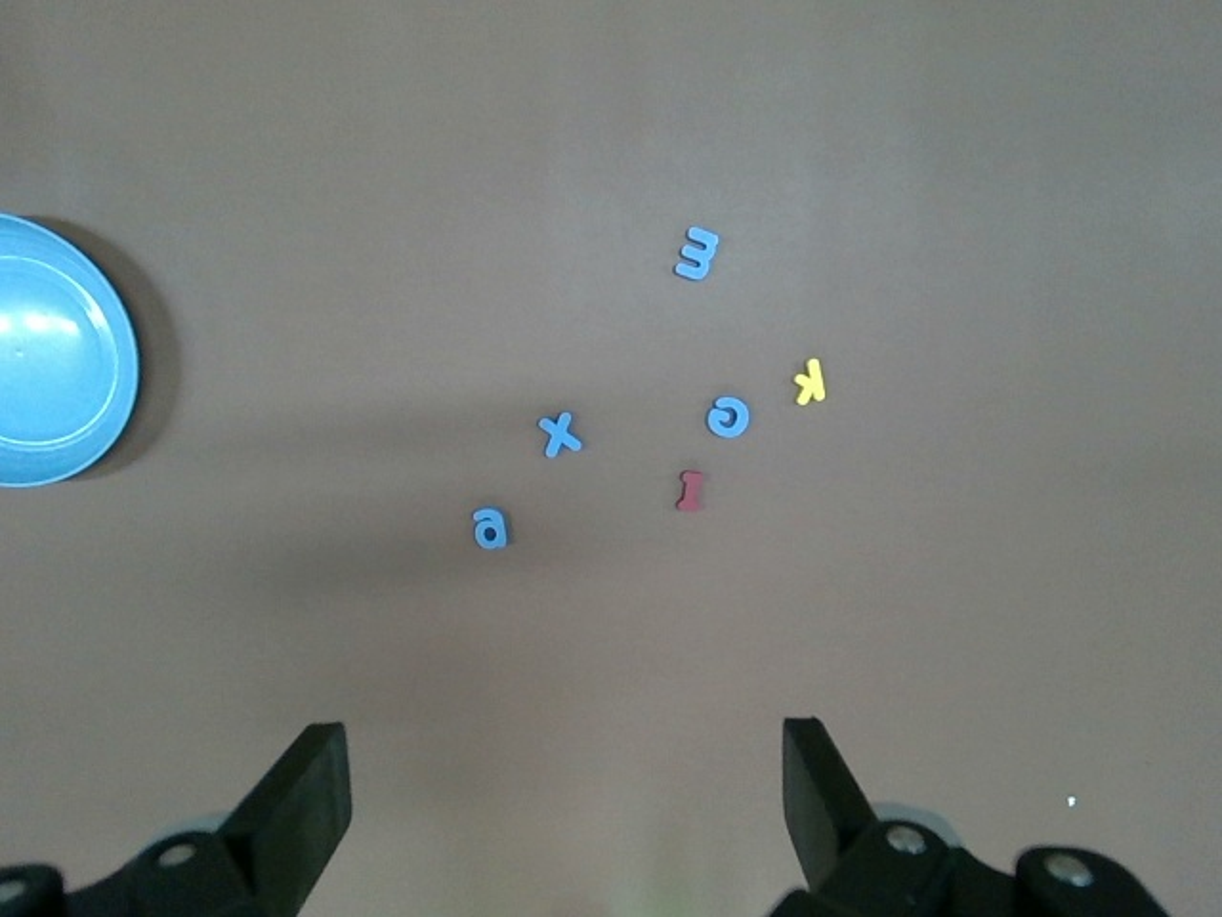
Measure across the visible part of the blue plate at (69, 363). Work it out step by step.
True size ≈ 16.9 cm
Opposite edges: (69, 245), (69, 476)
Size in pixels = 476 - 245 = 231 px
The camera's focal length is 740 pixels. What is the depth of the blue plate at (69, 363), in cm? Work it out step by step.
Depth = focal length * true size / size in pixels = 740 * 16.9 / 231 = 54.1 cm
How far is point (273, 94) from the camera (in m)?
0.525
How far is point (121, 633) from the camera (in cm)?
60.0
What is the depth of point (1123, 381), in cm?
58.8
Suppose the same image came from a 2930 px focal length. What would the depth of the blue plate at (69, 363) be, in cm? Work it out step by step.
Depth = focal length * true size / size in pixels = 2930 * 16.9 / 231 = 214.4 cm
